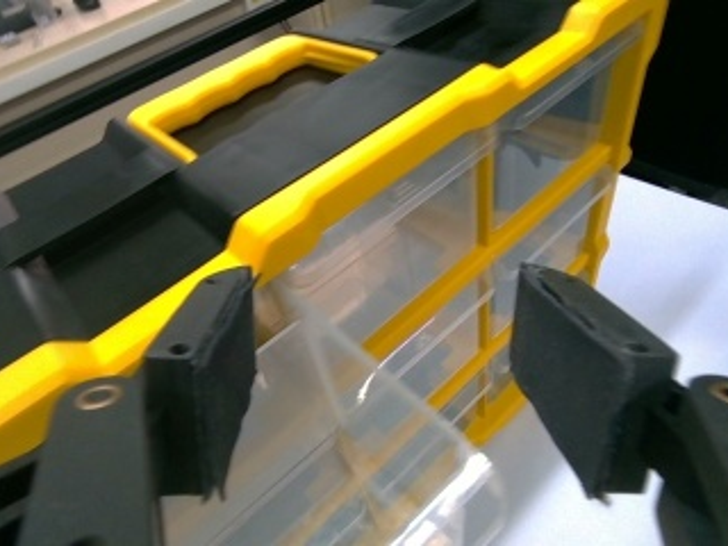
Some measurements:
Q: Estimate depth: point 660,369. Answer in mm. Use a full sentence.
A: Point 660,369 is at a depth of 73 millimeters.
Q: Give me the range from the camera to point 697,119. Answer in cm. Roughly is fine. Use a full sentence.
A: Point 697,119 sits 114 centimeters from the camera.
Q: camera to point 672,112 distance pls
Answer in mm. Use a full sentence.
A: From where the picture was taken, point 672,112 is about 1180 millimeters away.
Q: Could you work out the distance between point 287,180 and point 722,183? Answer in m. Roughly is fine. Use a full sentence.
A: Point 722,183 lies at a distance from point 287,180 of about 1.34 meters.
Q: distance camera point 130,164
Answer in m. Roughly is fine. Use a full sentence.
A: The distance between the lens and point 130,164 is 0.20 meters.
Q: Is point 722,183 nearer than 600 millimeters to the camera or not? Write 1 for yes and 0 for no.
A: 0
